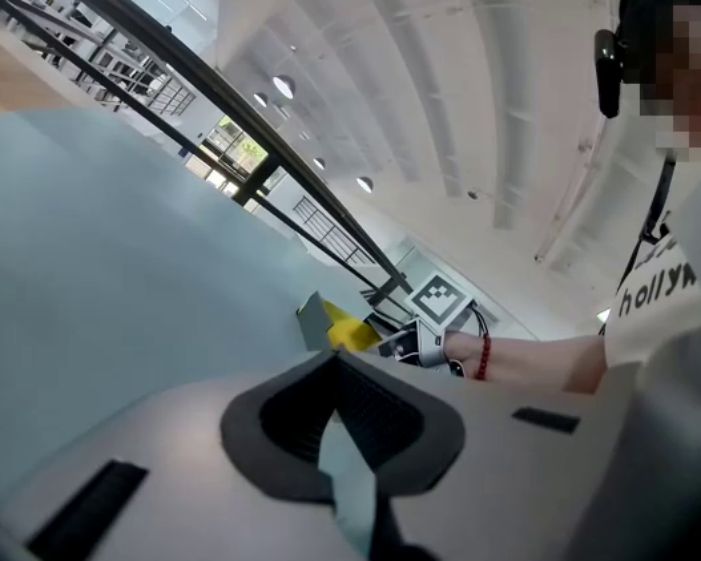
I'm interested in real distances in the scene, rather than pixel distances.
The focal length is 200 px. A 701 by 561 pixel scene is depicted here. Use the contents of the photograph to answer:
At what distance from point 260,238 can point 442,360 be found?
18.59 inches

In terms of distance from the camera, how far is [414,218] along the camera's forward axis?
5154mm

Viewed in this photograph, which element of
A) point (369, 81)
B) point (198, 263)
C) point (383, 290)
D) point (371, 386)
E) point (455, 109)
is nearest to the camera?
point (371, 386)

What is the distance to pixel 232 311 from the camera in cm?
21.6

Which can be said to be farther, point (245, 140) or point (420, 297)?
point (245, 140)

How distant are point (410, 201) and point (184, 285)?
582.3 centimetres

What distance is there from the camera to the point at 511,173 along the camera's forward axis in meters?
2.62

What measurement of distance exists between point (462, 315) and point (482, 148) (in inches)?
154.83

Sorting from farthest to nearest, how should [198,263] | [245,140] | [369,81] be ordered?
[245,140] → [369,81] → [198,263]

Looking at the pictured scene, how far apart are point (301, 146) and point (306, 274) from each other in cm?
643.9

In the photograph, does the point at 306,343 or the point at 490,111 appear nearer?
the point at 306,343

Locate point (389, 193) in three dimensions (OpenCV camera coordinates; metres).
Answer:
(1.180, -2.570, 5.568)

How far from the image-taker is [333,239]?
20.299ft

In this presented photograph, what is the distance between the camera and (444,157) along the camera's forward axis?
11.699ft

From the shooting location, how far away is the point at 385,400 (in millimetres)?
72

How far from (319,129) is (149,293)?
19.812 ft

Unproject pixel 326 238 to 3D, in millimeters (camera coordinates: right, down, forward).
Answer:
(-762, -1340, 6254)

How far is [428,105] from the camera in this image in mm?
2596

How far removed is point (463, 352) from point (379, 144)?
18.203 ft

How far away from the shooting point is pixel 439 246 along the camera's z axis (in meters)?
4.81

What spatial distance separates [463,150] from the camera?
3.04 meters

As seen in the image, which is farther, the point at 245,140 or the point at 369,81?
the point at 245,140

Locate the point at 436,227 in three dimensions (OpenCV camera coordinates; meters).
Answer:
(2.246, -1.314, 4.861)
